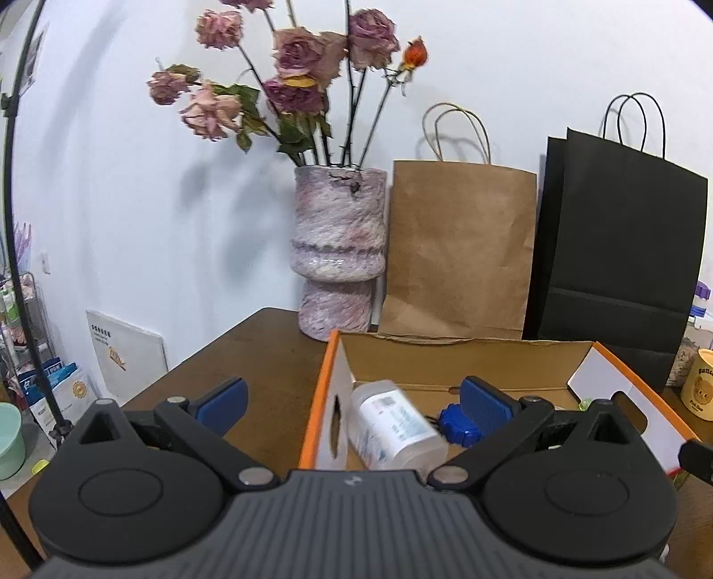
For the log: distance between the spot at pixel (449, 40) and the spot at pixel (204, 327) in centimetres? I get 73.9 cm.
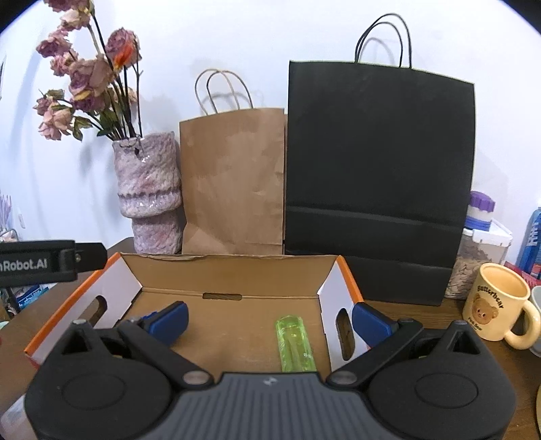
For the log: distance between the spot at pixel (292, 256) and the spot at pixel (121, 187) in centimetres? I get 32.9 cm.
